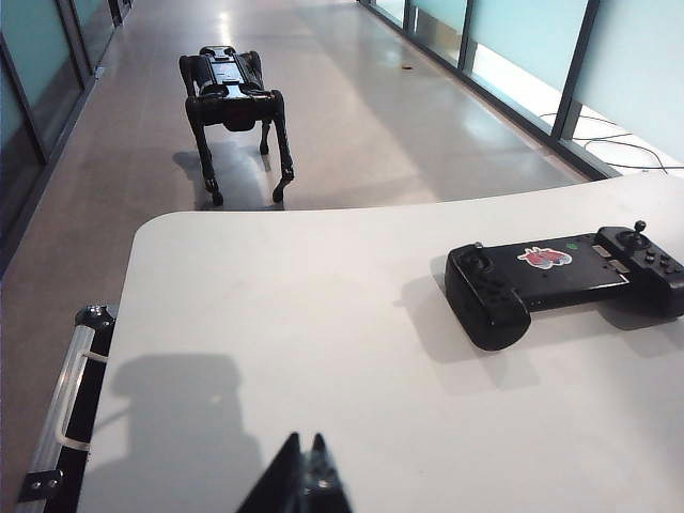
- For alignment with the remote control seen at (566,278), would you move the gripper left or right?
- Easy: right.
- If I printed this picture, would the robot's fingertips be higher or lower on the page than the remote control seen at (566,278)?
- In the picture, the robot's fingertips appear lower than the remote control seen at (566,278).
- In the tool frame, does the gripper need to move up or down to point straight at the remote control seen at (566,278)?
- The gripper should go down.
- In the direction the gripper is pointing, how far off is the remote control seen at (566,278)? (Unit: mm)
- 323 millimetres forward.
